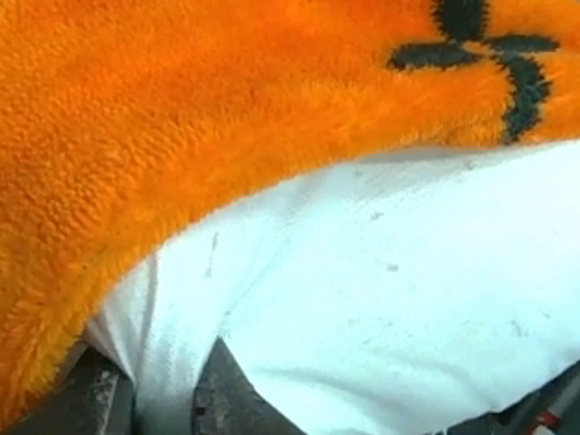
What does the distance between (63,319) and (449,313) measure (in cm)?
9.7

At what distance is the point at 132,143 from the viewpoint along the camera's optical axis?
0.394 ft

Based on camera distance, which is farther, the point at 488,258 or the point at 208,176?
the point at 488,258

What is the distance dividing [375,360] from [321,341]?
0.048ft

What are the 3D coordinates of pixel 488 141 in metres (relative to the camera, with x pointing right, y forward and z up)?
(0.040, 0.174, 0.016)

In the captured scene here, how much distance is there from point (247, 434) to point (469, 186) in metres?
0.103

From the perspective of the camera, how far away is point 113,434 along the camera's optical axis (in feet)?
0.291

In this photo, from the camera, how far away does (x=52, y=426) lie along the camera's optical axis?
0.288 feet

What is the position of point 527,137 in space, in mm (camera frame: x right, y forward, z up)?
(50, 179, 17)

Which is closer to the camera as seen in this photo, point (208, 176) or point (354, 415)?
point (208, 176)

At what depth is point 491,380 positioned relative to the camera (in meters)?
0.188

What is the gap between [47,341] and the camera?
0.109 metres

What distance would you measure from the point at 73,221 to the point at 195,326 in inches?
1.00

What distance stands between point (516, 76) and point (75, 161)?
9.8cm

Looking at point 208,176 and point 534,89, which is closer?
point 208,176

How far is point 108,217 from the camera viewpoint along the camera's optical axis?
0.113 meters

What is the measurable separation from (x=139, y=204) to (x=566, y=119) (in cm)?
10.5

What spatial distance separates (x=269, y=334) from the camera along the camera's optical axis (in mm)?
154

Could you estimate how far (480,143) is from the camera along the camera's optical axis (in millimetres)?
174

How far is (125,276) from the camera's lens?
117 millimetres

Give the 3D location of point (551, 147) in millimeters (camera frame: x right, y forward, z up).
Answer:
(57, 187, 16)
